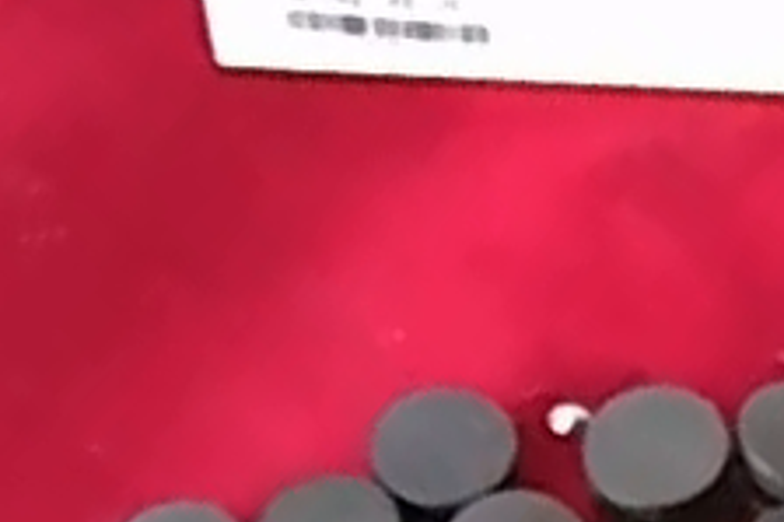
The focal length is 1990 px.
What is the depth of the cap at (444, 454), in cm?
46.0
